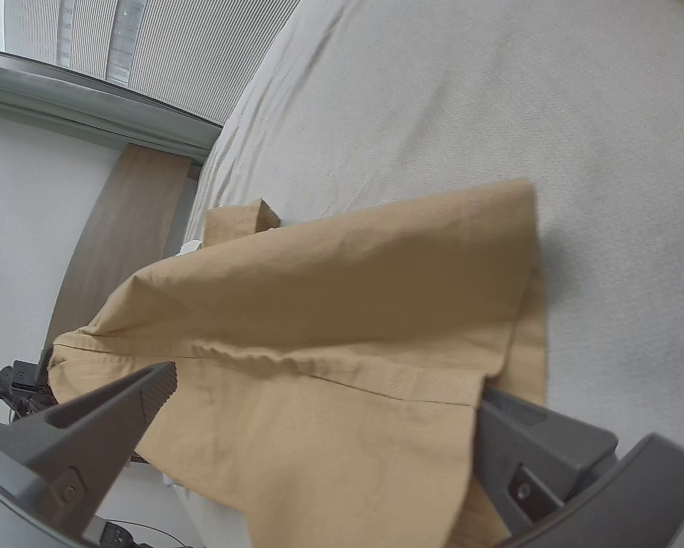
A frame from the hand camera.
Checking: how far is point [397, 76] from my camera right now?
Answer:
0.169 m
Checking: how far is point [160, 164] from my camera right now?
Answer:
1.073 m
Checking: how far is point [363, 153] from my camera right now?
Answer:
0.188 m
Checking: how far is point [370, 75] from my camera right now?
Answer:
0.197 m
